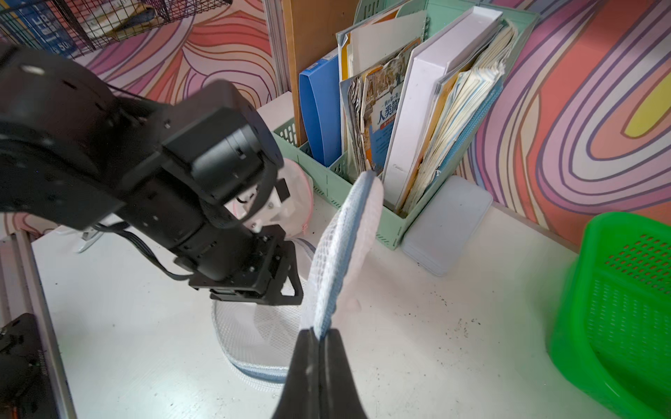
<question>Point (80, 269) vs point (136, 136): is the first one farther from the camera? Return a boolean.</question>
<answer>true</answer>
<question>Depth of point (232, 131) from the viewer?</question>
<answer>162 mm</answer>
<question>If I'm looking through this camera, how far away is point (507, 199)?</question>
<answer>494 mm</answer>
<question>Is it point (332, 371) or point (151, 215) that's closer to the camera?</question>
<answer>point (332, 371)</answer>
<question>how far is point (209, 130) from point (151, 215) in real life</question>
<answer>78 mm</answer>
<question>So how far away from us is point (209, 130) in this picture?</question>
<answer>156 mm</answer>
